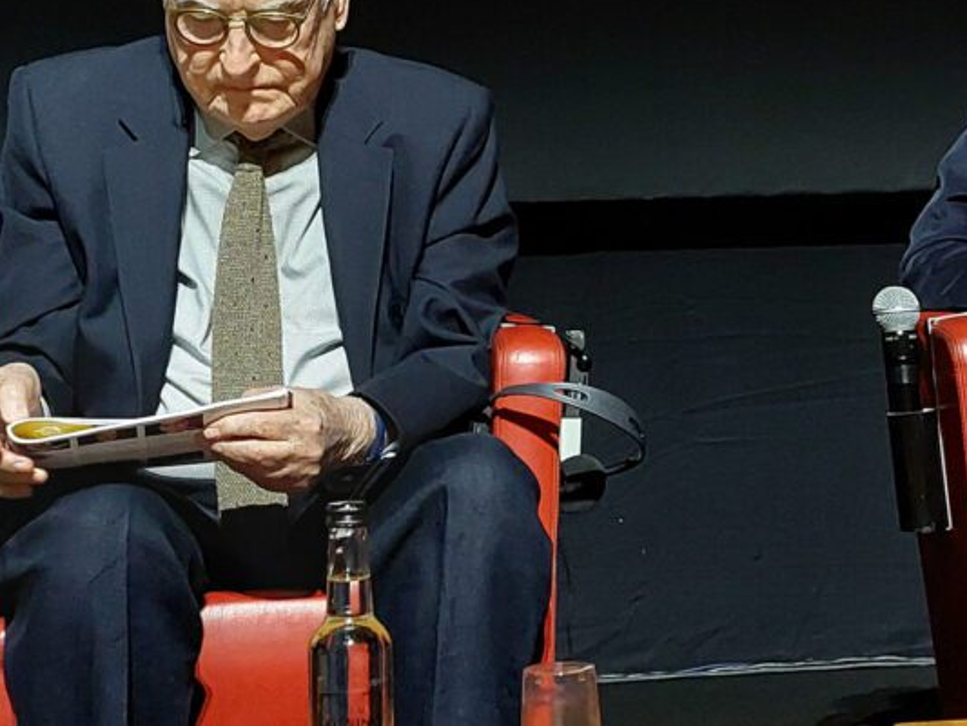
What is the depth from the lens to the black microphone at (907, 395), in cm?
257.2
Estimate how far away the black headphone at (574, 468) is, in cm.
242.8
